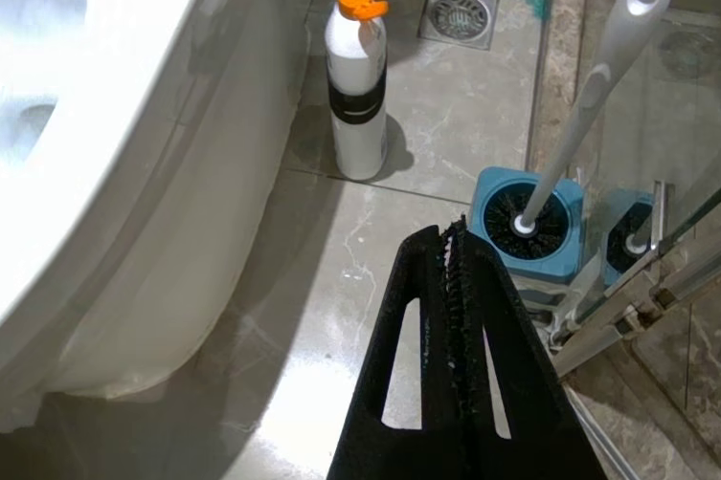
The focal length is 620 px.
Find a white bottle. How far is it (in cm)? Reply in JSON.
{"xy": [353, 27], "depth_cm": 53.3}
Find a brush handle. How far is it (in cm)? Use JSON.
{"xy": [642, 1], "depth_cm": 32.0}
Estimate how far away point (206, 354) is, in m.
0.69
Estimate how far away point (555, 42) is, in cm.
78.0
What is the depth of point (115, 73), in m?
0.34
